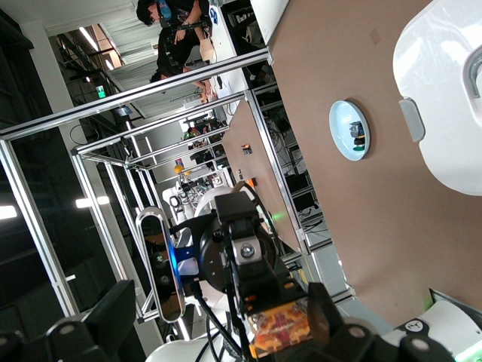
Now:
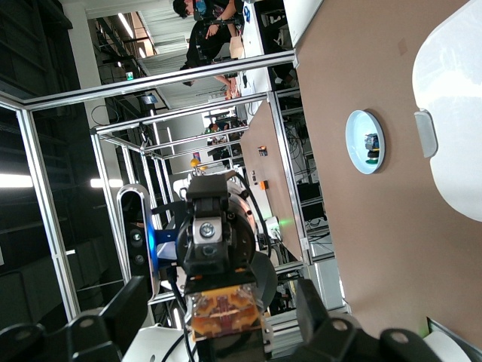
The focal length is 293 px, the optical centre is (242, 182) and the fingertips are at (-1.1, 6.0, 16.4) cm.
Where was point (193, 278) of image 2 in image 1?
[247, 299]
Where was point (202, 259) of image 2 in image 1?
[249, 279]
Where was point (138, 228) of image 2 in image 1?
[160, 250]
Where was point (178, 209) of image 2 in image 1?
[193, 226]
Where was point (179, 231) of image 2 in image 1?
[202, 249]
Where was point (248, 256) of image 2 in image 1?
[271, 263]
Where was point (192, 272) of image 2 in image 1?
[246, 293]
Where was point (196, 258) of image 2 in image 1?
[242, 278]
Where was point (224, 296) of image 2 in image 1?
[281, 313]
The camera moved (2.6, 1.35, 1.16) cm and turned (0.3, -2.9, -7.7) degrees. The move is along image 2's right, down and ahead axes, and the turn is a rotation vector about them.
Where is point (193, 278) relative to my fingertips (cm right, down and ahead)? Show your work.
Match in image 1: (247, 299)
Lens distortion: small
Without the rotation = (247, 299) rotated by (-0.3, 2.9, 7.7) degrees = (246, 301)
Disparity in x = 246 - 193 = 53 px
Pixels from centre = 246 - 242 = 4 px
Depth = (focal length · move right - pixels from centre · move ahead) / disparity = (293 · 2.6 - 4 · 1.16) / 53 = (761.8 - 4.64) / 53 = 757.16 / 53 = 14.3 cm
Right of the camera = (x - centre x) · depth / focal length = (193 - 242) · 14.3 / 293 = -2.4 cm
Down from the camera = (y - centre y) · depth / focal length = (278 - 182) · 14.3 / 293 = 4.7 cm
From the fingertips = (right, down, depth) - fingertips = (-2.4, 4.7, 14.3) - (-1.1, 6.0, 16.4) = (-1.3, -1.3, -2.1) cm
Would the fingertips close on that exact spot? maybe
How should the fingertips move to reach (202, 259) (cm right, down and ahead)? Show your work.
Match in image 1: (249, 279)
Lens distortion: small
Without the rotation = (249, 279) rotated by (-0.3, 2.9, 7.7) degrees = (251, 282)
Disparity in x = 251 - 202 = 49 px
Pixels from centre = 251 - 242 = 9 px
Depth = (focal length · move right - pixels from centre · move ahead) / disparity = (293 · 2.6 - 9 · 1.16) / 49 = (761.8 - 10.44) / 49 = 751.36 / 49 = 15.3 cm
Right of the camera = (x - centre x) · depth / focal length = (202 - 242) · 15.3 / 293 = -2.1 cm
Down from the camera = (y - centre y) · depth / focal length = (259 - 182) · 15.3 / 293 = 4.0 cm
From the fingertips = (right, down, depth) - fingertips = (-2.1, 4.0, 15.3) - (-1.1, 6.0, 16.4) = (-1.0, -2.0, -1.1) cm
Would the fingertips close on that exact spot? no
